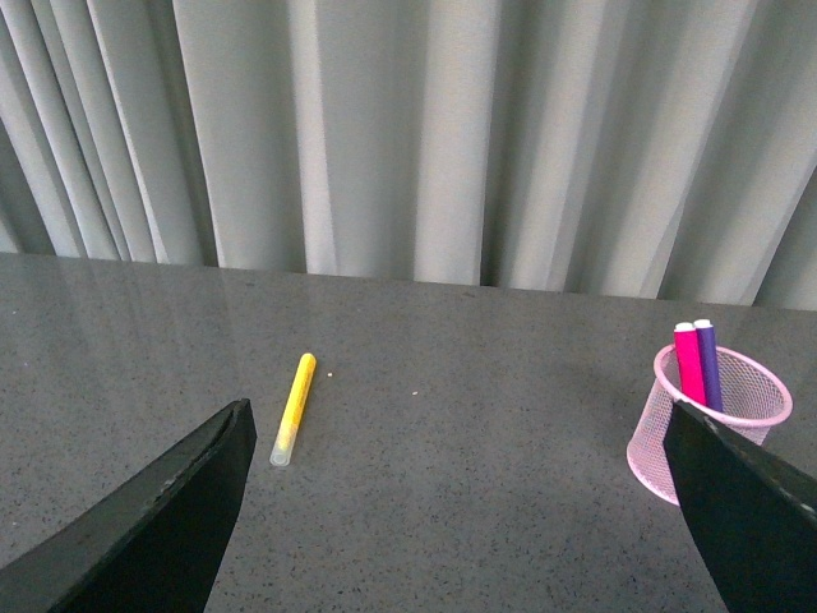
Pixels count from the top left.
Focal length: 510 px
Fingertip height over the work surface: 24.5 centimeters.
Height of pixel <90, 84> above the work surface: 23.1 centimeters.
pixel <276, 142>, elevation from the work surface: 16.8 centimeters.
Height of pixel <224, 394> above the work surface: 0.0 centimeters.
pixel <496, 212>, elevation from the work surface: 9.3 centimeters.
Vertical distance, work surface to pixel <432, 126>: 20.2 centimeters.
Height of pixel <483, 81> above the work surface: 25.3 centimeters.
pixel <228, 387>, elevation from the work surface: 0.0 centimeters.
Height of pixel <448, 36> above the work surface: 29.2 centimeters.
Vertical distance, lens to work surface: 31.6 centimeters.
